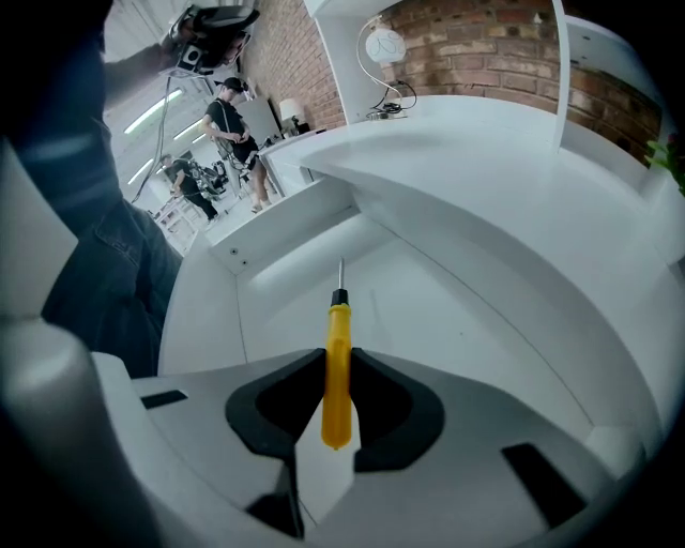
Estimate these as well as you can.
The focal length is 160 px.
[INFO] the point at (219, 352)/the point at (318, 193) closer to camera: the point at (219, 352)
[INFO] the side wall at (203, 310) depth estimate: 16.4 cm
